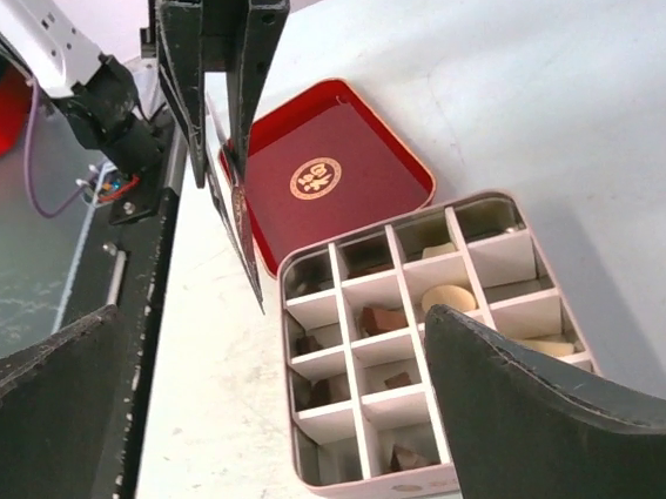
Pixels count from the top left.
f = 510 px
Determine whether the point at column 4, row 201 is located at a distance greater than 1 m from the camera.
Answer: no
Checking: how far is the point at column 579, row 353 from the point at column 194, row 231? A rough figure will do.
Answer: roughly 39 cm
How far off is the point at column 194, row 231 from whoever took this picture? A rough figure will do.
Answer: roughly 55 cm
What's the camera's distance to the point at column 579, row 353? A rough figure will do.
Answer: roughly 30 cm
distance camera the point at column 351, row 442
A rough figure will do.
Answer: roughly 36 cm
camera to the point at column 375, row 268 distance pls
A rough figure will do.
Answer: roughly 41 cm
